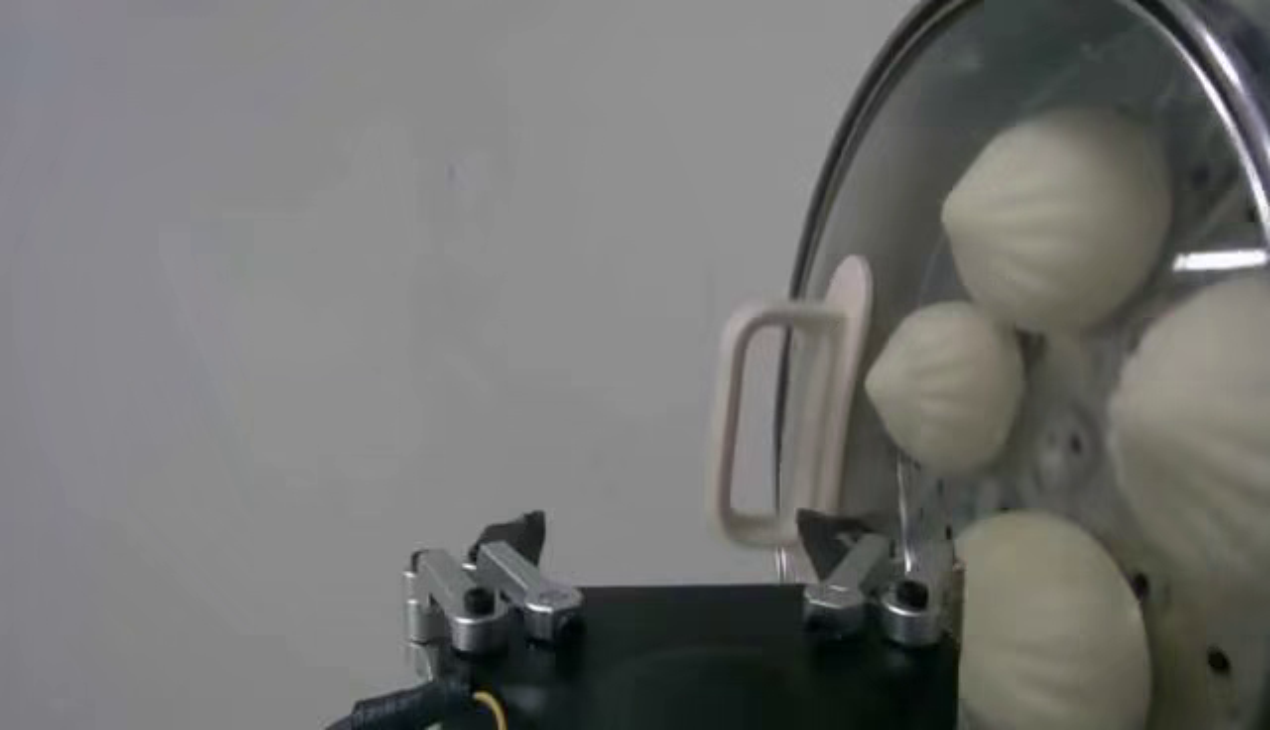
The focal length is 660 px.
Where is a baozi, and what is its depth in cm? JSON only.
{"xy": [1060, 201], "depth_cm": 21.1}
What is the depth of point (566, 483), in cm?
54.5
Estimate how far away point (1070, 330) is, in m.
0.240
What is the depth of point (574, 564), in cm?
55.1
